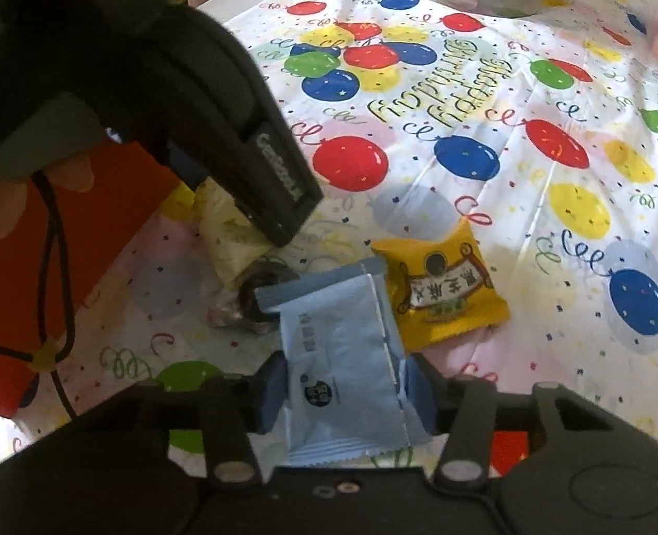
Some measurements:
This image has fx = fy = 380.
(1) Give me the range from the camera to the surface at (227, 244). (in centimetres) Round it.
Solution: 18 cm
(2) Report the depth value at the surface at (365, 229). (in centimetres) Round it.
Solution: 20 cm
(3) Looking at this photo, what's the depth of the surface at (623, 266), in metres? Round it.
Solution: 0.17 m
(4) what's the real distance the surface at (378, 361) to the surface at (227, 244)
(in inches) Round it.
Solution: 4 in
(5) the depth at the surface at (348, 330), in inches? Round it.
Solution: 5 in
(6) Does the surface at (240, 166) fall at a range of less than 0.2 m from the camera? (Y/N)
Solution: Y
